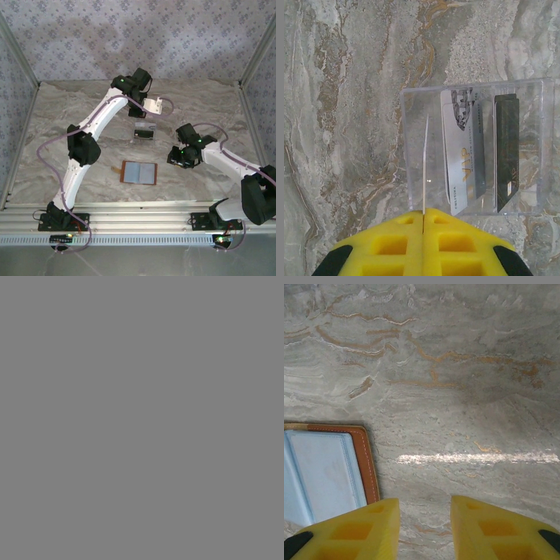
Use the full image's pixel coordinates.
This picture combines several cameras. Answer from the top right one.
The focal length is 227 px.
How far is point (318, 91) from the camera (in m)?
0.26
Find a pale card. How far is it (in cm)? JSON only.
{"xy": [463, 155], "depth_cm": 17.9}
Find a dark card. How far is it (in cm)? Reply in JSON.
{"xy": [507, 150], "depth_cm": 18.2}
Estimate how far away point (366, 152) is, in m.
0.26
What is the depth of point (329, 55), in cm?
25.1
